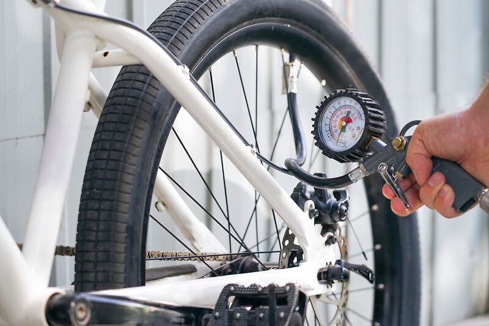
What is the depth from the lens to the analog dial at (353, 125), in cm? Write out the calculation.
Edge pixels: (312, 125), (386, 125)
Physical span across the view ≈ 7.8 cm
Span in pixels = 386 − 312 = 74 px
Focal length ≈ 1420 px
Depth = focal length × physical span ÷ span in pixels = 1420 × 7.8 ÷ 74 = 149.7 cm
